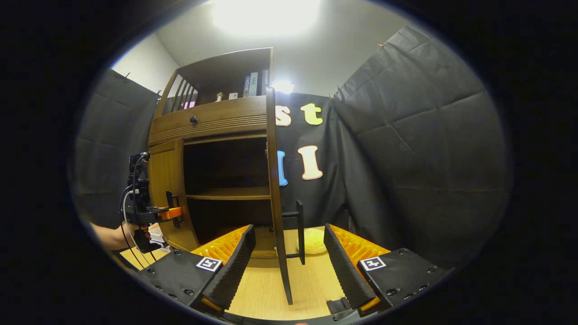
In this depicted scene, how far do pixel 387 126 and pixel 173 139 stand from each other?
100.9cm

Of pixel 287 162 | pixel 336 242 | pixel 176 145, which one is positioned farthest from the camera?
pixel 287 162

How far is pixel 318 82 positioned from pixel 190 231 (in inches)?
75.64

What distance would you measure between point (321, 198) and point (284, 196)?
0.339 metres

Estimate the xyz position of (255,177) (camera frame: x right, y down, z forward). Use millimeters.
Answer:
(-193, 74, 783)

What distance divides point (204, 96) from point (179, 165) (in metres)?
0.782

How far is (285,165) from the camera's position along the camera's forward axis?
1.233 meters

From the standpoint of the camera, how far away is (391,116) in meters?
0.594

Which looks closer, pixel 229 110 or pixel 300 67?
pixel 229 110

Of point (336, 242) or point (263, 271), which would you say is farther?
point (263, 271)

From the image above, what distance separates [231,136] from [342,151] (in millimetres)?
995

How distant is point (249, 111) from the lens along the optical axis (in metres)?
0.450

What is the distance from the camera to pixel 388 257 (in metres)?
0.057

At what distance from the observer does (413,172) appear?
0.487 meters

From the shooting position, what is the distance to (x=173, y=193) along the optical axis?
0.350 meters

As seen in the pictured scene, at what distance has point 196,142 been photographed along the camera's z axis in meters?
0.435

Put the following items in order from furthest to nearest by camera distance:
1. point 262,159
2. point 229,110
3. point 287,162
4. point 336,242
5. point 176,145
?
point 287,162, point 262,159, point 229,110, point 176,145, point 336,242

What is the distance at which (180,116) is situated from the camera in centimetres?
42.8

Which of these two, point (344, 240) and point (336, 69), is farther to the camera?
point (336, 69)

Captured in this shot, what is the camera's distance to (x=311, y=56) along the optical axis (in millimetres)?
1331

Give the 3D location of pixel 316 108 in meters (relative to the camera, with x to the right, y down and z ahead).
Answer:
(0.274, -0.675, 1.392)

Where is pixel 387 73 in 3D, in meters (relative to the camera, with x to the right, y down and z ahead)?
(0.559, -0.603, 0.527)

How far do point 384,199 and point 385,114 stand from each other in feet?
1.838
